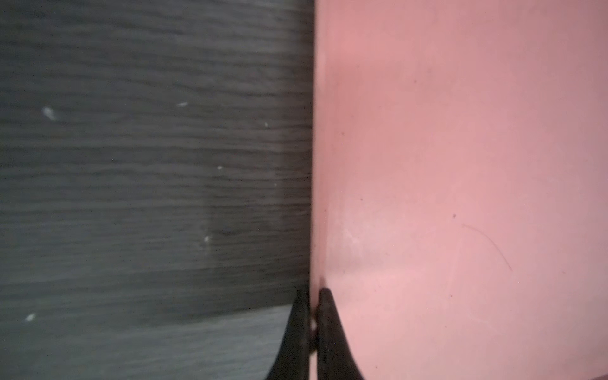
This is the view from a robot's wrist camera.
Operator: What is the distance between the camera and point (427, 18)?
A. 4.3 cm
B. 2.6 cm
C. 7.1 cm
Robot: C
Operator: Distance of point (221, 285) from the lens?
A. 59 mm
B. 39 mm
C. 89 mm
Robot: C
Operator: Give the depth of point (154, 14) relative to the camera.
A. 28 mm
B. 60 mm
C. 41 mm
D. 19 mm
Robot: B
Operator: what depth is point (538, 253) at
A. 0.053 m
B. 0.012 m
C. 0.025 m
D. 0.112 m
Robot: D
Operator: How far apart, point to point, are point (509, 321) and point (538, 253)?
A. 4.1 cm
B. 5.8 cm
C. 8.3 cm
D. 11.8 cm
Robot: A
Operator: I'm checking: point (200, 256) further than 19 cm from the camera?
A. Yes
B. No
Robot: B
